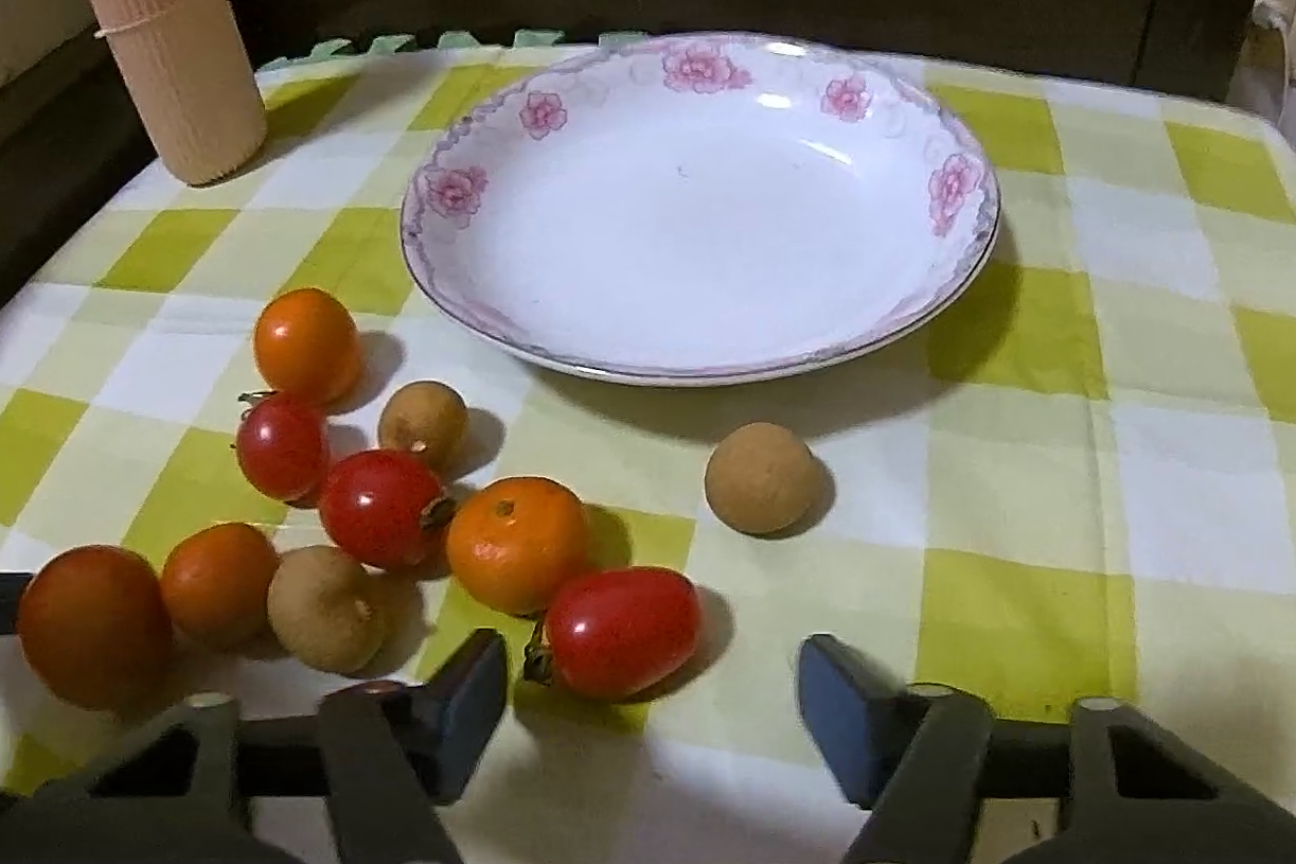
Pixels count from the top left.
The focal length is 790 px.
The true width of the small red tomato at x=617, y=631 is 3.2 cm.
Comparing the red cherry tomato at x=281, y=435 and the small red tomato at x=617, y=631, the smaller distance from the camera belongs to the small red tomato.
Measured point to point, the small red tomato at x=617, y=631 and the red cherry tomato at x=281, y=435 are 10.6 cm apart.
